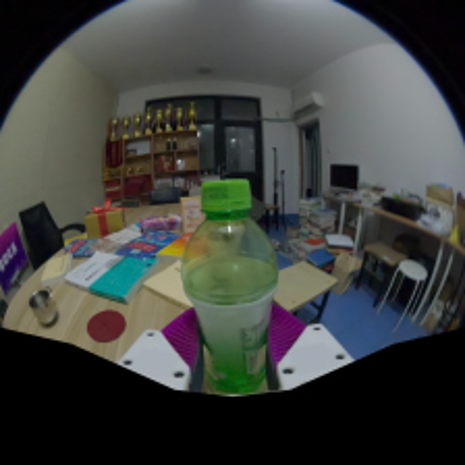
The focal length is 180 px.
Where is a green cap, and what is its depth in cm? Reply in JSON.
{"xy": [227, 196], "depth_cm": 8.7}
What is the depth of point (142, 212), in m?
1.222
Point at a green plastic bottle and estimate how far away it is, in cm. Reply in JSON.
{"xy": [229, 266], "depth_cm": 8.4}
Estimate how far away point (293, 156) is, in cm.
341.6
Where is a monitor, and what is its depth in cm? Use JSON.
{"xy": [343, 177], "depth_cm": 206.0}
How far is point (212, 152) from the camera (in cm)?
309.9
